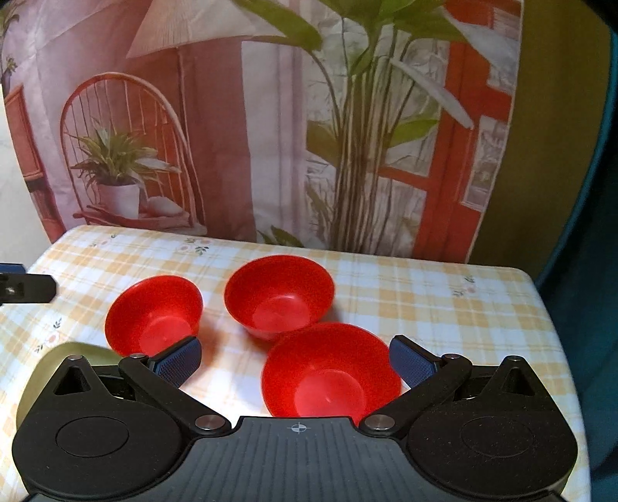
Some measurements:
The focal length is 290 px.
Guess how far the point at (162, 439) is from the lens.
Looks like 0.047 m.

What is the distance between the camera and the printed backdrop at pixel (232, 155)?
Somewhere near 0.444 m.

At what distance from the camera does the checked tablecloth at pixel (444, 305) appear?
Estimated at 0.346 m.

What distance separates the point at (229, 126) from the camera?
Close to 0.408 m.

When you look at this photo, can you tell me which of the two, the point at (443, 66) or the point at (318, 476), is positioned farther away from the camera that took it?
It's the point at (443, 66).

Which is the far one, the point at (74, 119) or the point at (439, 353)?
I think the point at (74, 119).

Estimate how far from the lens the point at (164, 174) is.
I'd estimate 0.491 m.

